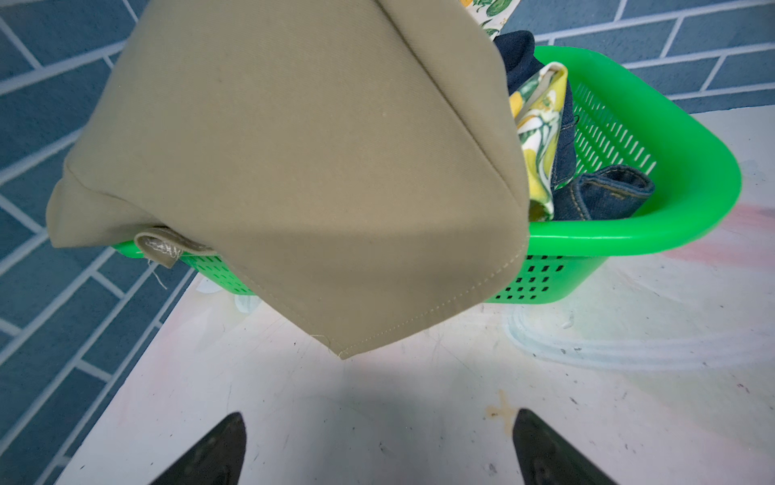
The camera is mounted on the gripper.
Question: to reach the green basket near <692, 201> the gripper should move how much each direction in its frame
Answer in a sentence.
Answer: Reaching the green basket near <692, 201> means the fingers travel 13.4 centimetres to the right, 5.5 centimetres up and 5.1 centimetres forward.

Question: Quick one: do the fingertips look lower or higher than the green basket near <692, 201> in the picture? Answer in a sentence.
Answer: The fingertips are lower in the picture.

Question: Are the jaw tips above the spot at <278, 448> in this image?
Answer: Yes.

